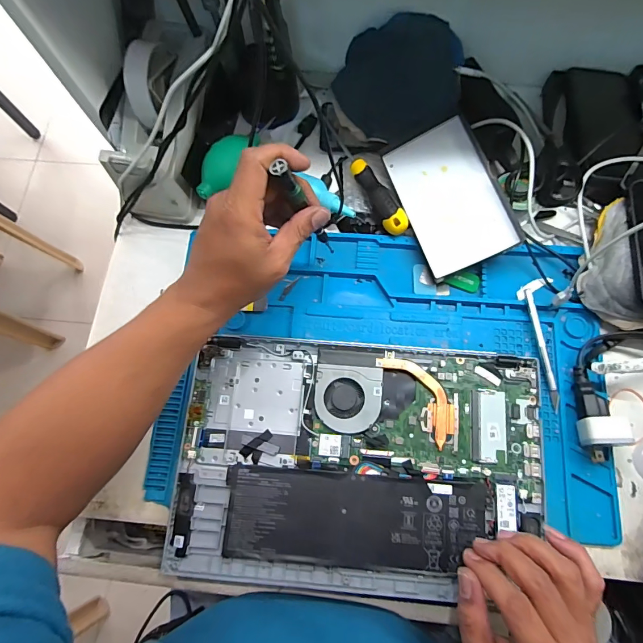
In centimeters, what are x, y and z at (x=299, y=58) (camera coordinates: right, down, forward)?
(-2.7, -33.9, 51.5)

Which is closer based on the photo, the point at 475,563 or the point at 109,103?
the point at 475,563

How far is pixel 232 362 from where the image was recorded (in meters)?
0.405

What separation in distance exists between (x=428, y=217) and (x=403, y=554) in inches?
14.41

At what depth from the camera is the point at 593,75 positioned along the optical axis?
1.572 ft

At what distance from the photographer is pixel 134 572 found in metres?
0.378

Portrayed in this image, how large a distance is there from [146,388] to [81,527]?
221mm

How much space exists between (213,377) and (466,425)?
270 mm

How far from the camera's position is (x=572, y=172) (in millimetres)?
414

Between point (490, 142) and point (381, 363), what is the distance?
0.959 ft

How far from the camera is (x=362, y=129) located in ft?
1.614

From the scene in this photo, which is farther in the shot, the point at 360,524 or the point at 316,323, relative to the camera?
the point at 316,323

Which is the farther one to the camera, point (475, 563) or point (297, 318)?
point (297, 318)

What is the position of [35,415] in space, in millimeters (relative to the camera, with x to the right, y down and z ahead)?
(-216, 73, 289)

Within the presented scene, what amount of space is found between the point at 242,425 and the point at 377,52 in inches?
18.36

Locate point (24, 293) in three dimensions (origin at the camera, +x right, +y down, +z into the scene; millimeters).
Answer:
(-1060, -91, 1406)

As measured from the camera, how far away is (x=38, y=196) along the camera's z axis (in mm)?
1472

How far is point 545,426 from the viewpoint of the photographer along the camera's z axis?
0.373 meters

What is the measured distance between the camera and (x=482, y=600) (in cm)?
25.9

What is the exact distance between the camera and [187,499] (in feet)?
1.186

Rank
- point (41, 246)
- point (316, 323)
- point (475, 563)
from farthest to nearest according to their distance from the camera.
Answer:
1. point (41, 246)
2. point (316, 323)
3. point (475, 563)

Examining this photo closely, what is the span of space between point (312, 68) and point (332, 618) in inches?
25.61

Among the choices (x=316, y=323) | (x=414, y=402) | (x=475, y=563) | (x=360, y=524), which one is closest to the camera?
(x=475, y=563)
